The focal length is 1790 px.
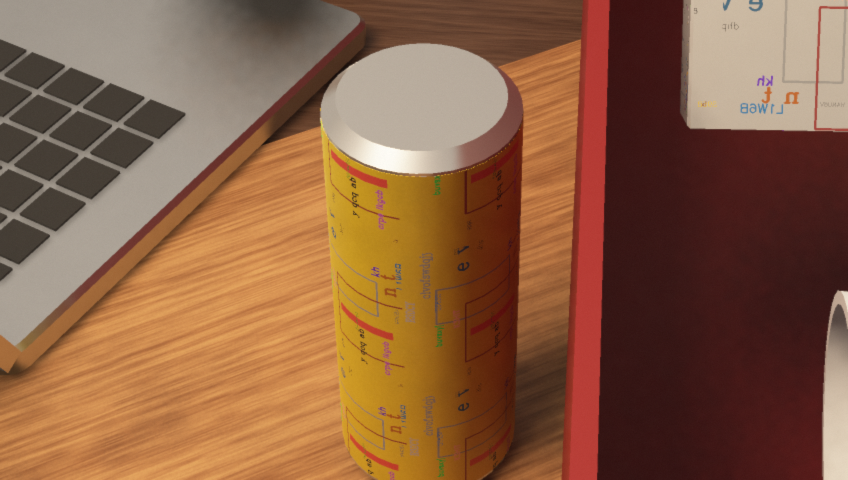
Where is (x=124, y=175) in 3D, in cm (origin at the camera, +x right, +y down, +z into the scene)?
(-10.6, -2.3, 63.0)

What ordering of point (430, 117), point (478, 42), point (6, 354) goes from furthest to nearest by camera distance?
point (478, 42) > point (6, 354) > point (430, 117)

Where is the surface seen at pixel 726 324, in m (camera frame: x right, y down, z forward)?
(0.099, 0.028, 0.585)

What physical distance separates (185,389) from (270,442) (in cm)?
3.6

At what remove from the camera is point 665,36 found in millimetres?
700

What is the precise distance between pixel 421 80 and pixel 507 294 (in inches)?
2.63

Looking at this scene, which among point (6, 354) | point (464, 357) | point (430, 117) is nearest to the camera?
point (430, 117)

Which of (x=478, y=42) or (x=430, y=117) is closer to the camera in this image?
(x=430, y=117)

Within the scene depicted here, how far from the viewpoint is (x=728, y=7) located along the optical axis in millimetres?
443

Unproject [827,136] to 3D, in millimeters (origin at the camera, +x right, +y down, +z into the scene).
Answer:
(147, -38, 654)

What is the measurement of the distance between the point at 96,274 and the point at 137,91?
0.097m

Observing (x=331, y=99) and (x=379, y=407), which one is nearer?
(x=331, y=99)

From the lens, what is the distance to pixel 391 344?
492 mm

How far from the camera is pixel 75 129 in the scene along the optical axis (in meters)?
0.648

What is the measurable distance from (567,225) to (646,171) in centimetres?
3.9

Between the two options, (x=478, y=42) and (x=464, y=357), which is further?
(x=478, y=42)

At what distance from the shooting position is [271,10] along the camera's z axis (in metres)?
0.702

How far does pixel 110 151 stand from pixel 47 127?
28 millimetres

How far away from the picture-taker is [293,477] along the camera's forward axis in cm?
54.4

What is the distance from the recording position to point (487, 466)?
0.536m

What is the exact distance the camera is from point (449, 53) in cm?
47.8

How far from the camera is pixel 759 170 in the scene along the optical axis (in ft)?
2.102

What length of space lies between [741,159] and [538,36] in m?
0.107
